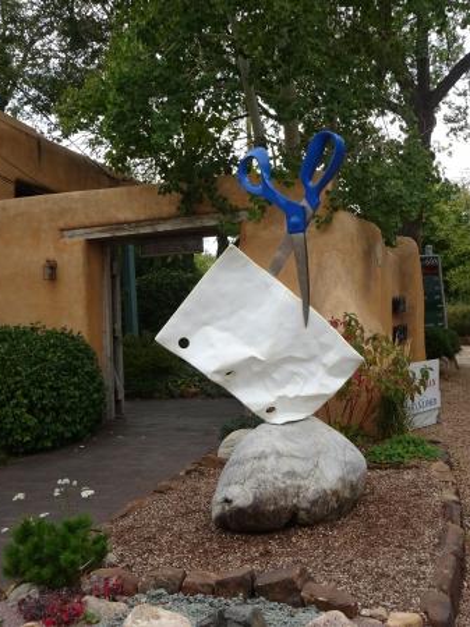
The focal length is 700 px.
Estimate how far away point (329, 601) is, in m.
3.365
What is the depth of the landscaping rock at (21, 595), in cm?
355.9
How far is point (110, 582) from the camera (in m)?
3.635
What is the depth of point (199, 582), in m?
3.564
